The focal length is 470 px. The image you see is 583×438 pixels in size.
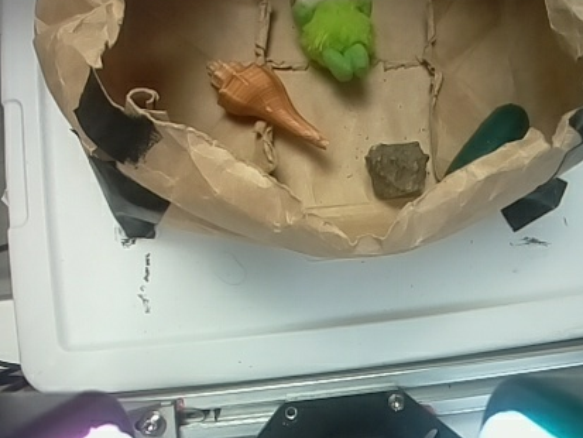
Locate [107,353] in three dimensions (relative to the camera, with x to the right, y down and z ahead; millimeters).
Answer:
(-115, 84, 283)

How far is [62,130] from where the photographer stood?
0.990ft

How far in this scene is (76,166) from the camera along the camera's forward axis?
0.980ft

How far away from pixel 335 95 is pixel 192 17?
0.341 ft

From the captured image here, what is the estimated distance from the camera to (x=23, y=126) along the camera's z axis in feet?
0.993

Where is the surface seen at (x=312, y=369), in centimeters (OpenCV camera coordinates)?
(1.3, 9.1, 27.7)

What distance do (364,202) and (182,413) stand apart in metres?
0.173

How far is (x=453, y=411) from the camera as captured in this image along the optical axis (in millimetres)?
275

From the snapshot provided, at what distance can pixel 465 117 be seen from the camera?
29.0cm

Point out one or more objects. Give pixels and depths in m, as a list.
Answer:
- white board (331, 300): 0.282 m
- shell (264, 103): 0.269 m
- green plush (336, 23): 0.273 m
- brown paper basin (287, 214): 0.163 m
- rock (395, 168): 0.276 m

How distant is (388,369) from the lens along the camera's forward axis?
27.8 cm

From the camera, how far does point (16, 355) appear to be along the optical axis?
0.983 feet

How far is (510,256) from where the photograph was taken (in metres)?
0.283

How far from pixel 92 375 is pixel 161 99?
178mm

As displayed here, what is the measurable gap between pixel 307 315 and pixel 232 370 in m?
0.057
